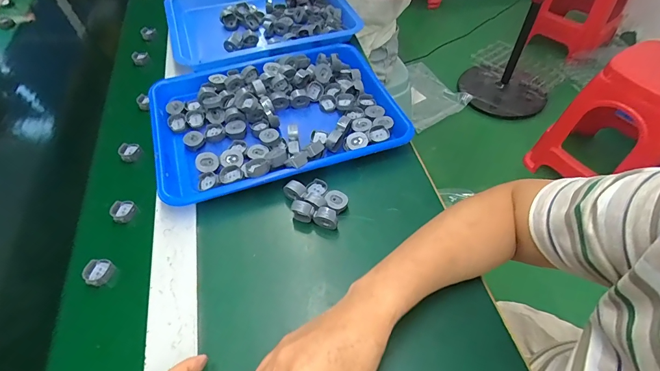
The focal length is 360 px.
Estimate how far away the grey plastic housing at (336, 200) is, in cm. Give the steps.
Opposite edges: (326, 193), (346, 208)
Actual size ≈ 3.1 cm
Size in pixels = √((346 - 326)² + (208 - 193)²) = 25 px
Depth = focal length · actual size / size in pixels = 360 · 3.1 / 25 = 44.6 cm
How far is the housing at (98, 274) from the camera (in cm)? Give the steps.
Opposite edges: (81, 273), (115, 272)
Actual size ≈ 3.8 cm
Size in pixels = √((115 - 81)² + (273 - 272)²) = 34 px
Depth = focal length · actual size / size in pixels = 360 · 3.8 / 34 = 40.2 cm
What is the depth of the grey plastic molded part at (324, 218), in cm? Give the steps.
Opposite edges: (312, 218), (337, 218)
Actual size ≈ 2.9 cm
Size in pixels = 337 - 312 = 25 px
Depth = focal length · actual size / size in pixels = 360 · 2.9 / 25 = 41.8 cm
